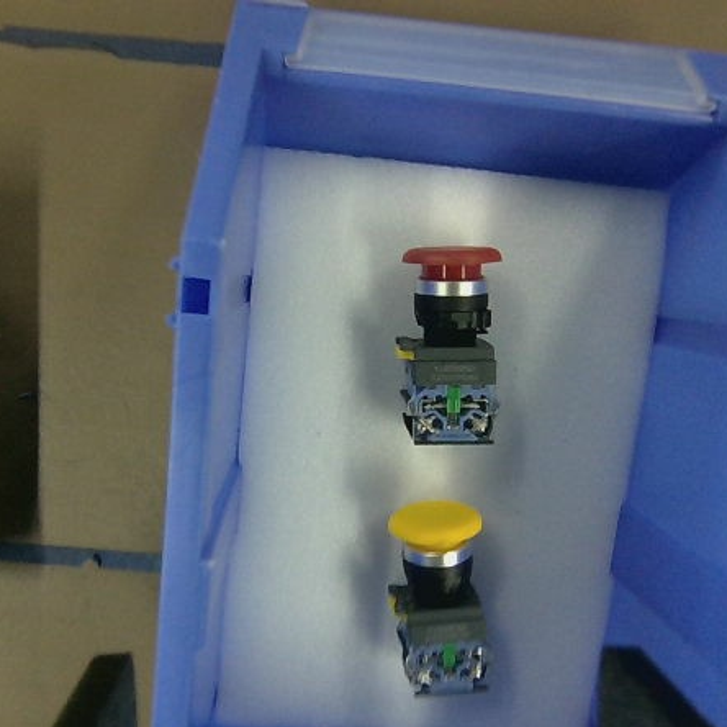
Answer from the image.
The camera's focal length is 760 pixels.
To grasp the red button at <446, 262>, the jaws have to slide right.
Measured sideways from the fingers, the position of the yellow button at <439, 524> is 43 mm right.
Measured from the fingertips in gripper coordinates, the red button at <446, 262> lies 41 mm right, 92 mm up and 140 mm forward.
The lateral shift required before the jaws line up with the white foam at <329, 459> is 2 mm left.
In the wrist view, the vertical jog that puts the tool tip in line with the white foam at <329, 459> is 9 mm up.
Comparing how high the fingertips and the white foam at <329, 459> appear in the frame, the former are lower.
